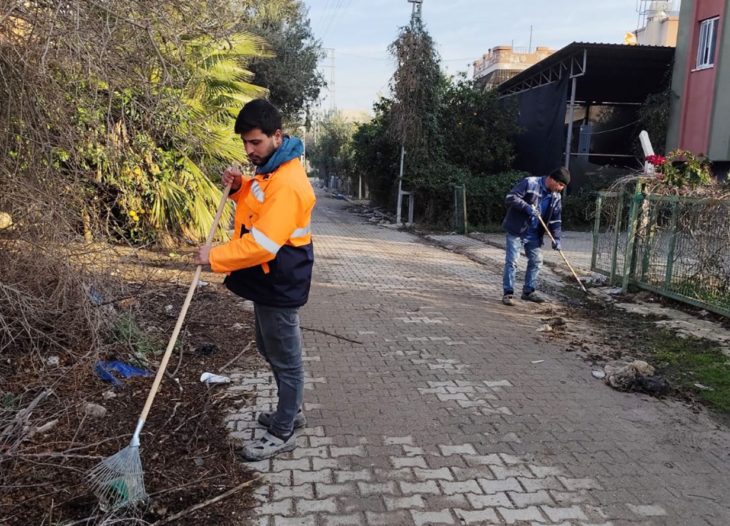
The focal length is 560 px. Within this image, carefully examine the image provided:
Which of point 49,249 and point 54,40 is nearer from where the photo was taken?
point 54,40

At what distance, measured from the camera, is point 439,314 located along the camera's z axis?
673 cm

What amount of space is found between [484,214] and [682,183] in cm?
909

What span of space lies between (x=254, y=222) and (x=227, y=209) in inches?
266

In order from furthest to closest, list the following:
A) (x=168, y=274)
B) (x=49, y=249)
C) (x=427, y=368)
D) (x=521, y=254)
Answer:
(x=521, y=254)
(x=168, y=274)
(x=427, y=368)
(x=49, y=249)

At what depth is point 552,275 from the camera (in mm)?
9439

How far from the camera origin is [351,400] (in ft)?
13.5

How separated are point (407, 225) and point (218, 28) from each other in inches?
547

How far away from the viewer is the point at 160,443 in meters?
3.29

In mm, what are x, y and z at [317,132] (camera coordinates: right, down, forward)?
(-4205, -11456, 48834)

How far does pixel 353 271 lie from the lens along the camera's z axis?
953cm

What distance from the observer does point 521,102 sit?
19.9 metres

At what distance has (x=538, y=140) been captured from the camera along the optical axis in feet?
60.8

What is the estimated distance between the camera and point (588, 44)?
52.0ft

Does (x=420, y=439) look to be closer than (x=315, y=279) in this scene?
Yes

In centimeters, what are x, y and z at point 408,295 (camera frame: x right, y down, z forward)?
(61, 45, 775)

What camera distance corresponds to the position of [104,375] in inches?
163

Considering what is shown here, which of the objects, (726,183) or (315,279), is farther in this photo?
(315,279)

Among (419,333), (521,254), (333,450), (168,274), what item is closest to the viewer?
(333,450)

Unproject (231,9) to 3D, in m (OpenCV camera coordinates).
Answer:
(-1.15, -2.18, 4.79)

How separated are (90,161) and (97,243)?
2217 mm

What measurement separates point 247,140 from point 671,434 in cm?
335

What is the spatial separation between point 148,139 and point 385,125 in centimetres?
1520
